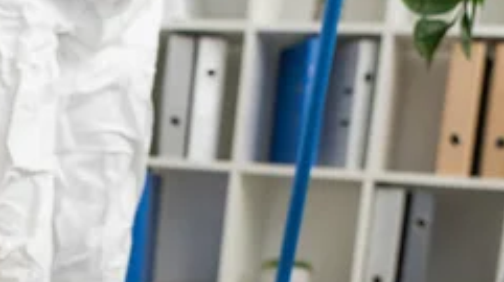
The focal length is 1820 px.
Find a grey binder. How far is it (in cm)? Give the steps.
Position in the image: (350, 105)
Opposite edges: (339, 166), (360, 40)
Apparent span = √((360 - 339)² + (166 - 40)²) = 128 px
Physical span ≈ 30.0 cm
Distance from the camera = focal length · physical span / apparent span = 1820 · 30.0 / 128 = 426.6 cm
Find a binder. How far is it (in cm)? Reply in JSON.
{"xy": [502, 109], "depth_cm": 414.6}
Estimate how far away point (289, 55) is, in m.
4.404
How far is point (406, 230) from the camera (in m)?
4.283
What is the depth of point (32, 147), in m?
2.672
